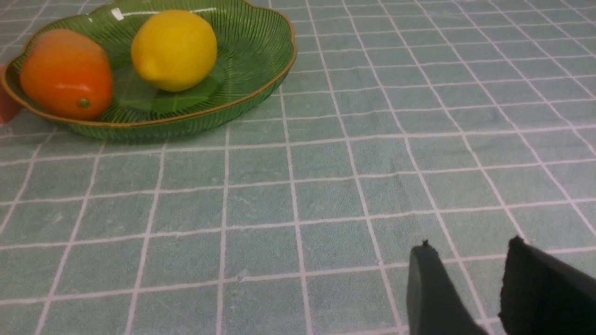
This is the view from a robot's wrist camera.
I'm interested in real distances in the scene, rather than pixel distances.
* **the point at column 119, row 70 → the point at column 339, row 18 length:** 26.4 cm.
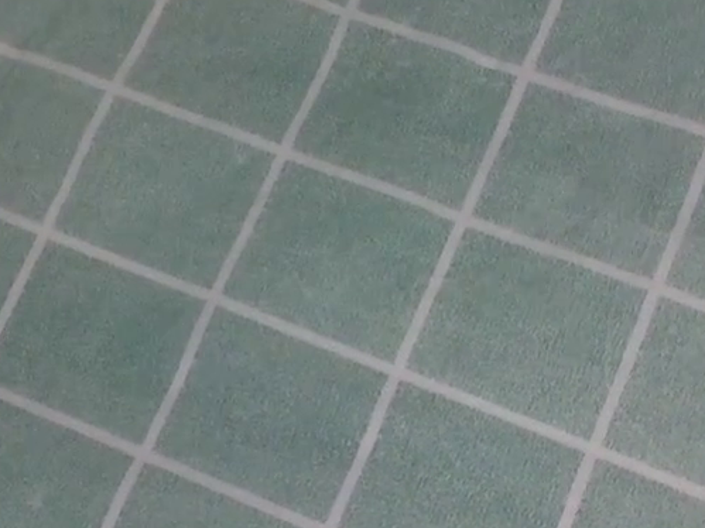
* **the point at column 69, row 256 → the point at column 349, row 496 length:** 9.2 cm.
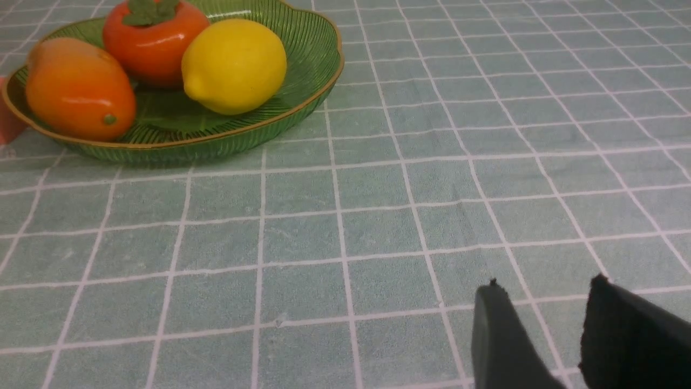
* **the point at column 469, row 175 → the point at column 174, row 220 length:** 19.6 cm.
